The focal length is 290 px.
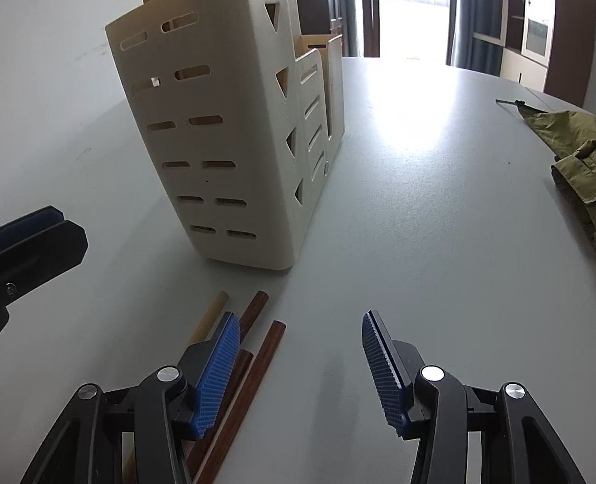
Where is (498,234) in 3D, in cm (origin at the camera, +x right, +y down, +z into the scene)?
(15.6, -0.7, 18.6)

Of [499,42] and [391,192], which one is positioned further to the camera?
[499,42]

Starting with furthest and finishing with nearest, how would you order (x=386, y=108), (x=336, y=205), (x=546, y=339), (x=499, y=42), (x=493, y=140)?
(x=499, y=42) > (x=386, y=108) > (x=493, y=140) > (x=336, y=205) > (x=546, y=339)

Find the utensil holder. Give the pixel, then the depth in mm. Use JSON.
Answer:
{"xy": [232, 132], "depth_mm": 116}

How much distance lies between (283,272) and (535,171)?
0.31m

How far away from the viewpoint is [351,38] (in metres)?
2.35

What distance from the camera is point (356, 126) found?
0.33 meters

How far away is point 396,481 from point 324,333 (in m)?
0.09

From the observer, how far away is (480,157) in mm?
262

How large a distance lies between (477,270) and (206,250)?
18.4 cm

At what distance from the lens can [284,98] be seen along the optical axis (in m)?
0.13

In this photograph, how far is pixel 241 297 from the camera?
17.6 centimetres

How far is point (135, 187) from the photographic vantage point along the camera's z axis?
0.29 meters

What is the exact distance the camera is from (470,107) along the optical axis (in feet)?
1.21

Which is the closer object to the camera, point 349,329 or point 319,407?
point 319,407

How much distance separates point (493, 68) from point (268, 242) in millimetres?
3110

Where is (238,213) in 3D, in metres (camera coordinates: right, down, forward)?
(-0.032, -0.016, 0.152)

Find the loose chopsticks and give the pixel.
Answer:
(235,366)

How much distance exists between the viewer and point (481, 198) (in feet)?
0.71
